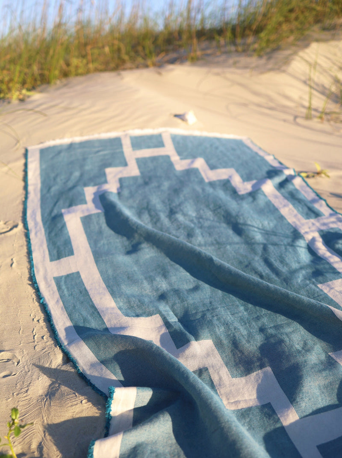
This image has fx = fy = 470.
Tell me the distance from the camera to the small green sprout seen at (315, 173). About 2.03 m
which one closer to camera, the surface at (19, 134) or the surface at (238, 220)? The surface at (238, 220)
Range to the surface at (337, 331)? About 1.33 m
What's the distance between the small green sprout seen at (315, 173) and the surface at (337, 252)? About 0.54 m
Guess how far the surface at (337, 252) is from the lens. About 1.59 m
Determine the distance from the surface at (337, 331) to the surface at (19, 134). About 1.59 m
